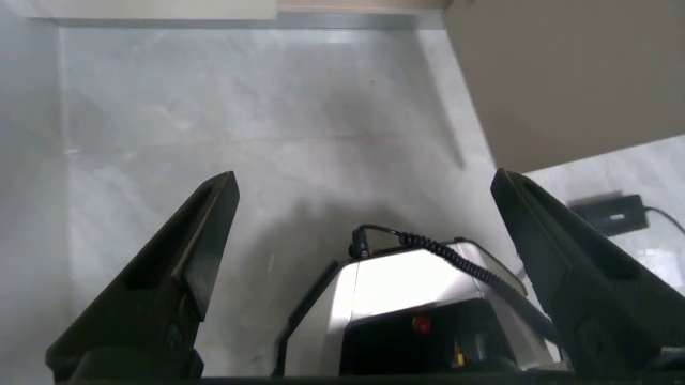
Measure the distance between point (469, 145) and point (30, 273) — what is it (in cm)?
98.0

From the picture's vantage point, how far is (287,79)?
84.0 centimetres

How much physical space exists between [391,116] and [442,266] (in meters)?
0.450

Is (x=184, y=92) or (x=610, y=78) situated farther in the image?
(x=184, y=92)

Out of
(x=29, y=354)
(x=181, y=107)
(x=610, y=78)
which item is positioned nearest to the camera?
(x=610, y=78)

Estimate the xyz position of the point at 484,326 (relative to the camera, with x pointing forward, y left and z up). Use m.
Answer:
(0.594, -0.243, -0.220)

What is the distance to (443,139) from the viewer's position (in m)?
0.921

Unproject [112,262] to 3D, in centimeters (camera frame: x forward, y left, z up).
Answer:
(72.4, 48.0, -13.5)

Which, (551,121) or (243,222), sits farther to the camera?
(243,222)

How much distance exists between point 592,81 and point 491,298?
385 millimetres

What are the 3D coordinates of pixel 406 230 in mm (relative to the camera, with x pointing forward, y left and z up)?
(871, -159, -81)

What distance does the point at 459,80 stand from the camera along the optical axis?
3.113 feet

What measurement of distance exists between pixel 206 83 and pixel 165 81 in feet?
0.284

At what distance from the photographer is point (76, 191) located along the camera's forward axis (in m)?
0.715

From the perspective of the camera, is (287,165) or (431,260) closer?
(431,260)

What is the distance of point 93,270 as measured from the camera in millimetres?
715

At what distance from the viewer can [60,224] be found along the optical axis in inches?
26.64

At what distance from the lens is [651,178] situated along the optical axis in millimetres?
1042

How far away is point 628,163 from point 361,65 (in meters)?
0.851

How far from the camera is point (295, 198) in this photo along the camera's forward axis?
81.7 centimetres

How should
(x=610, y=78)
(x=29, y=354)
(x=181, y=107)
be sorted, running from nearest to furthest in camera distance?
(x=610, y=78) < (x=29, y=354) < (x=181, y=107)

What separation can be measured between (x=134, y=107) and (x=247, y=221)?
1.149ft

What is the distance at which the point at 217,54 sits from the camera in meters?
0.808
